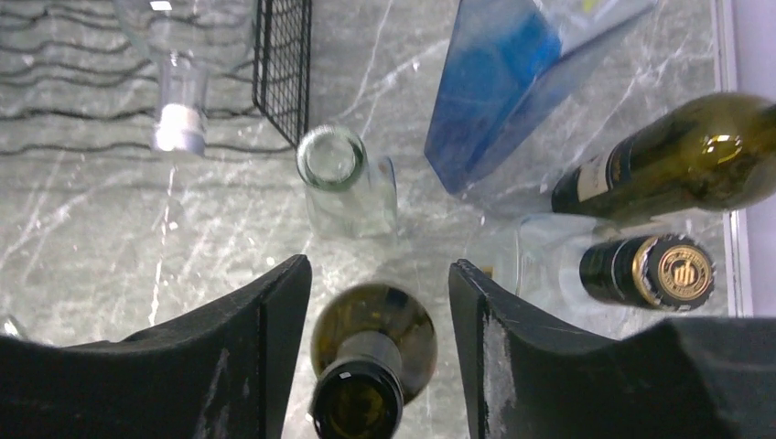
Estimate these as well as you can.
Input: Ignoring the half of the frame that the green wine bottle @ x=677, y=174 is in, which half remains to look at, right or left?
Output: Left.
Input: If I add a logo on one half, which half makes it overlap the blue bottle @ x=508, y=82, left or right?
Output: Right.
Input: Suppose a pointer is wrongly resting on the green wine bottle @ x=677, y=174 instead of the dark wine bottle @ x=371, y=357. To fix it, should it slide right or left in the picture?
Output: Left.
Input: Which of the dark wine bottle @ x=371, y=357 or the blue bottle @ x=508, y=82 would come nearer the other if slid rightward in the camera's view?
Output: The dark wine bottle.
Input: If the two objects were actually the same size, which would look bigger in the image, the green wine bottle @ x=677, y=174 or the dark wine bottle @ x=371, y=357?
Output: The dark wine bottle.
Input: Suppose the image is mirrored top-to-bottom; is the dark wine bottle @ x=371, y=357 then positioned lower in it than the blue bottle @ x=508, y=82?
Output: No.
